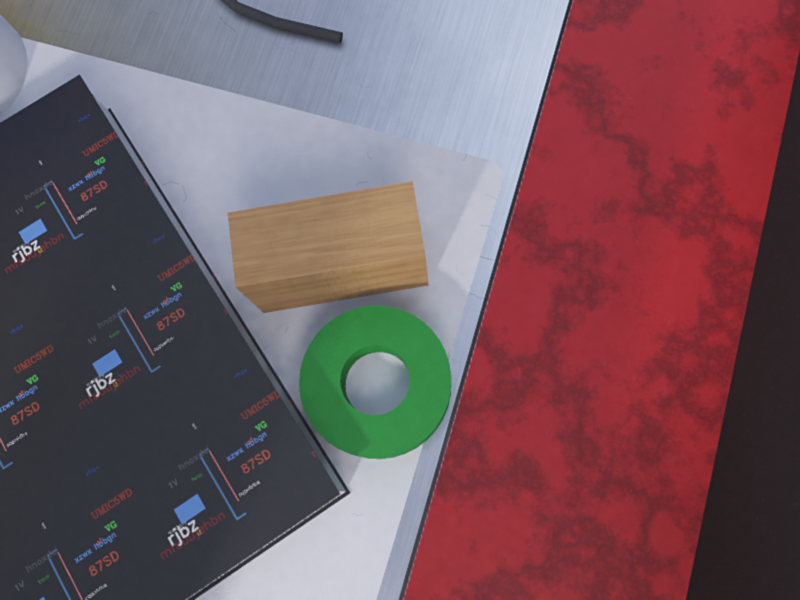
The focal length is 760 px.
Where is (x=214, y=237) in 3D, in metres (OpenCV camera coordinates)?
(-0.095, -0.032, 0.390)

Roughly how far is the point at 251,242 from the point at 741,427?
80.4cm

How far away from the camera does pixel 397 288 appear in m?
0.373

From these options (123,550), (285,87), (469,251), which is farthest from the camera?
(285,87)

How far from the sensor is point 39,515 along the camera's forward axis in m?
0.327

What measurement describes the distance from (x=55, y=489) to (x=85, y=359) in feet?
0.188

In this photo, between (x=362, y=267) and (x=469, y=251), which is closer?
(x=362, y=267)

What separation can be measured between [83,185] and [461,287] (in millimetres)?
188

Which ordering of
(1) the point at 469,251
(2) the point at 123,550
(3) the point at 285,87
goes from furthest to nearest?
(3) the point at 285,87
(1) the point at 469,251
(2) the point at 123,550

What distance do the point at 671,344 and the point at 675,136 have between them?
0.313m

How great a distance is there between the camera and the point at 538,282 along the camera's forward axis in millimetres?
1081

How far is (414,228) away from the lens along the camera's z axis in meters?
0.330

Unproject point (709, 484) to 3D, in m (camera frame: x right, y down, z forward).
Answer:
(0.409, 0.244, 1.002)

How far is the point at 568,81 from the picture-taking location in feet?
3.779

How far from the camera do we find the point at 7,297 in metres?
0.351

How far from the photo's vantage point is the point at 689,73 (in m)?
1.142

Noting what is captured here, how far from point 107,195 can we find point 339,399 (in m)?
0.147

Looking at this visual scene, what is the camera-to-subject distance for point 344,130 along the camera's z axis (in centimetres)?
39.9

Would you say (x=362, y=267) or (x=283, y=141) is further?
(x=283, y=141)

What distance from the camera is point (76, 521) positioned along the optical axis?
0.325 meters

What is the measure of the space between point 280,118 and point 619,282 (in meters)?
0.771

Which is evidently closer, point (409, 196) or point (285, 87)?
point (409, 196)

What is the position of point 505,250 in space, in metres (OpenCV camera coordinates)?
(0.152, -0.071, 1.096)
